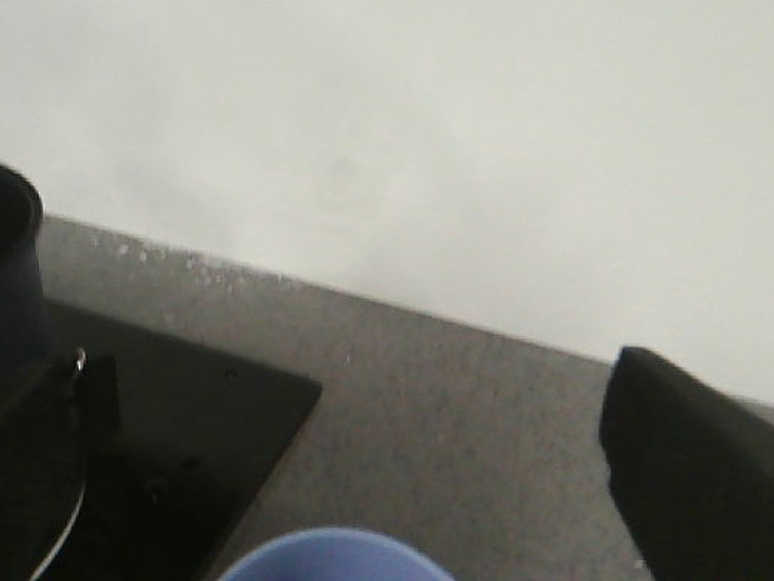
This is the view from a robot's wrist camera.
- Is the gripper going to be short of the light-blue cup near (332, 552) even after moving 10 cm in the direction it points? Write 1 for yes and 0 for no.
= 0
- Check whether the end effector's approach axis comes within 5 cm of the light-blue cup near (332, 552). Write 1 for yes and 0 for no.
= 0
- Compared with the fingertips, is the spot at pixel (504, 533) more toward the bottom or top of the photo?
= bottom
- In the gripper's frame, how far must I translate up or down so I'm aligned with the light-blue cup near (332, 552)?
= 10.3 cm down
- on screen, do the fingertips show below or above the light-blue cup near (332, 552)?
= above
